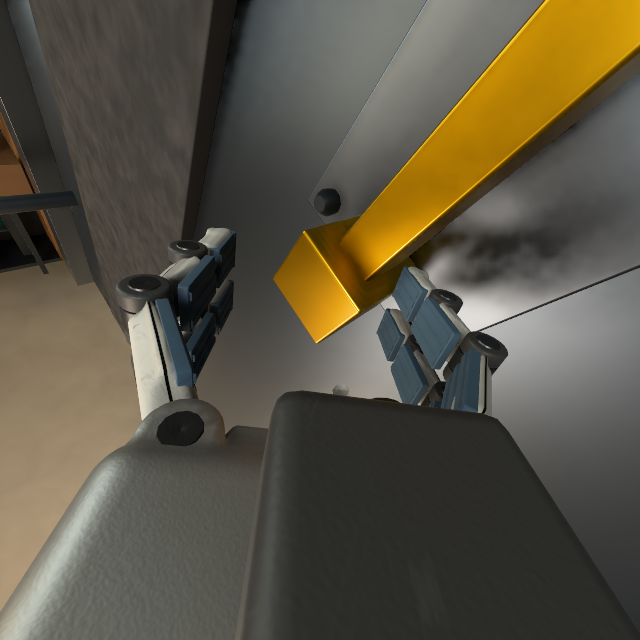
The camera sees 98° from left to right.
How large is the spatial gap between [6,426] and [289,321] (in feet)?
13.63

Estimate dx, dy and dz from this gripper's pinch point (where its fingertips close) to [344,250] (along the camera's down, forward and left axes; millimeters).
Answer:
(-27, 5, -16)

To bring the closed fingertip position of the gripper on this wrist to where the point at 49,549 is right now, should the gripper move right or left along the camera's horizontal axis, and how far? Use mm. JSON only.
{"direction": "left", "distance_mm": 30}

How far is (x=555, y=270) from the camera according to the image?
0.14 m

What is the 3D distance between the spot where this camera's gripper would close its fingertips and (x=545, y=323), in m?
0.16

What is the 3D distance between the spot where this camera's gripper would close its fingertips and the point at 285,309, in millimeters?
253

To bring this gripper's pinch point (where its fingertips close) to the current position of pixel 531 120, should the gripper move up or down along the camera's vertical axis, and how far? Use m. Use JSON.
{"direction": "up", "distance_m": 0.050}

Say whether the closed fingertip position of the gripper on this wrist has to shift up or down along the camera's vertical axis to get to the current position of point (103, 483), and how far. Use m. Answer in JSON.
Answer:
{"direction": "down", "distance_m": 0.035}

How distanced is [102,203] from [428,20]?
945 millimetres

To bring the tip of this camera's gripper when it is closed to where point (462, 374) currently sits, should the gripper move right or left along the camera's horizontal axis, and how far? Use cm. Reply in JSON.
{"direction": "right", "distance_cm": 4.8}

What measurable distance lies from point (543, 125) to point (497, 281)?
0.304ft

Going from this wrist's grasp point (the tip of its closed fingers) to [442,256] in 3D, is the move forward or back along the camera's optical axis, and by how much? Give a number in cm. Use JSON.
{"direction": "forward", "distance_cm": 2.7}

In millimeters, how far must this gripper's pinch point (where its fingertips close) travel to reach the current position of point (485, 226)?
103

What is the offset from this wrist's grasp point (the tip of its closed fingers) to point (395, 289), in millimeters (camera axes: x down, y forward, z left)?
(-6, 9, -46)

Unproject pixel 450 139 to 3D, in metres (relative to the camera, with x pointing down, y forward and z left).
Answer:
(-0.066, 0.100, -0.047)

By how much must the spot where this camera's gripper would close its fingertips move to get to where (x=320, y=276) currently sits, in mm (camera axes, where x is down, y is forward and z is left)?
(-12, 2, -3)

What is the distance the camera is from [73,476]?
2929 millimetres

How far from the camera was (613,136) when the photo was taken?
111 mm

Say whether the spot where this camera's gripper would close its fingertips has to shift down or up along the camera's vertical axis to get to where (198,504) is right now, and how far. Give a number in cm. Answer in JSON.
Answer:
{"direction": "down", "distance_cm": 3.8}

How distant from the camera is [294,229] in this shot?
1.047ft
